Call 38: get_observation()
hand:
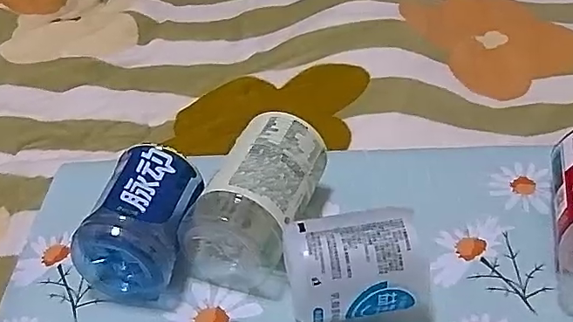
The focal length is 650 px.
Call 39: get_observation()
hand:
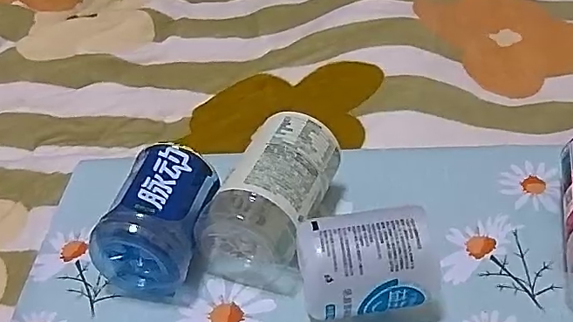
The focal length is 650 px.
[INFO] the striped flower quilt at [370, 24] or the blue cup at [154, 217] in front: blue cup
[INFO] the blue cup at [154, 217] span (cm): 10.3
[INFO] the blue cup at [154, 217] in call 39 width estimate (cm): 5.6
